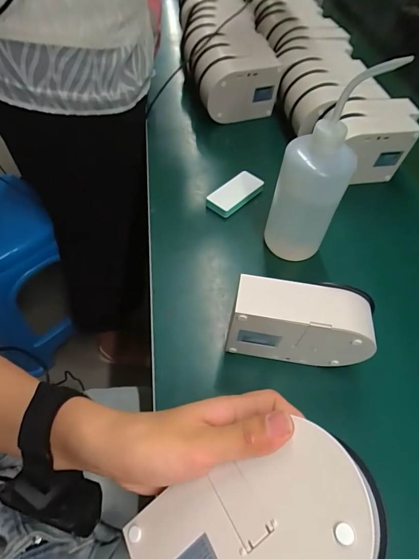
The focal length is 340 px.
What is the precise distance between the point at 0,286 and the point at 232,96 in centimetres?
66.2

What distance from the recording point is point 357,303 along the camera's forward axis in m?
0.31

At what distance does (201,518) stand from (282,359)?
195mm

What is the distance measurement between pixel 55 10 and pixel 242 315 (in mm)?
487

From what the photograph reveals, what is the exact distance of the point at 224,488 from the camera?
201 millimetres

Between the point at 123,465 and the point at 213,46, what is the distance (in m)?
0.66

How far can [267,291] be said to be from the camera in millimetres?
309

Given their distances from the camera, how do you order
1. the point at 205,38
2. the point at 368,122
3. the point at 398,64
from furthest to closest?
1. the point at 205,38
2. the point at 368,122
3. the point at 398,64

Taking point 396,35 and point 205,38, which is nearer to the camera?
point 205,38

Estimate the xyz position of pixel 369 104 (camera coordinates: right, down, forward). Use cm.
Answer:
(24.0, -26.2, 50.6)

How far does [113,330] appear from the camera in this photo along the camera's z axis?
984 millimetres

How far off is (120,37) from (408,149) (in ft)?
1.53

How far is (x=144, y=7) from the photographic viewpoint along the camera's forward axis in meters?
0.53

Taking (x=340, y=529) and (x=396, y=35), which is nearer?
(x=340, y=529)

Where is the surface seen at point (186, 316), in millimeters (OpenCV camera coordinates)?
(-27, 43, 407)

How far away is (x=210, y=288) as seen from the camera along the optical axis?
425 mm

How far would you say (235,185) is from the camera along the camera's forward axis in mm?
507

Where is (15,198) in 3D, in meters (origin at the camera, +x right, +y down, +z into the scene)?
(-0.492, -0.205, 0.861)

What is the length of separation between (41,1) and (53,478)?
558mm

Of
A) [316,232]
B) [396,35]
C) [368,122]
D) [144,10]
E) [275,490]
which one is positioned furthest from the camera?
[396,35]

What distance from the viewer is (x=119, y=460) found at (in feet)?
0.65

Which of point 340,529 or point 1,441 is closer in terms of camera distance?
point 340,529

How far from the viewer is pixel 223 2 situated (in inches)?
28.13
